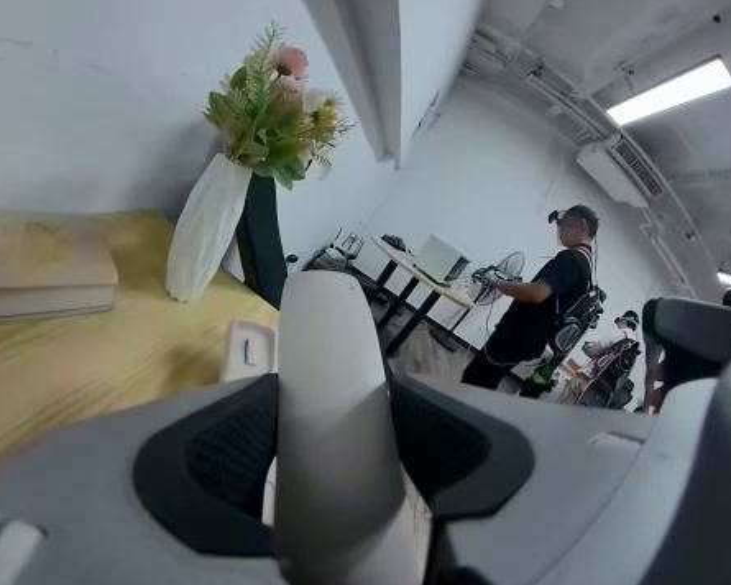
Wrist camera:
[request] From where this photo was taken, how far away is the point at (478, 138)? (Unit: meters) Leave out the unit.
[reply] 2.83
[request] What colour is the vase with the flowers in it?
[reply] White
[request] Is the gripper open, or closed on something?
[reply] Closed
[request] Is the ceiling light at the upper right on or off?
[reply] The ceiling light is on.
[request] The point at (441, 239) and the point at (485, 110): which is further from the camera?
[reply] point at (485, 110)
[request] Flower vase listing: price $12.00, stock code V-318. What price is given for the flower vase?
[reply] $12.00
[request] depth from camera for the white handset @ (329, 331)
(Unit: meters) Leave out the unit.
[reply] 0.12
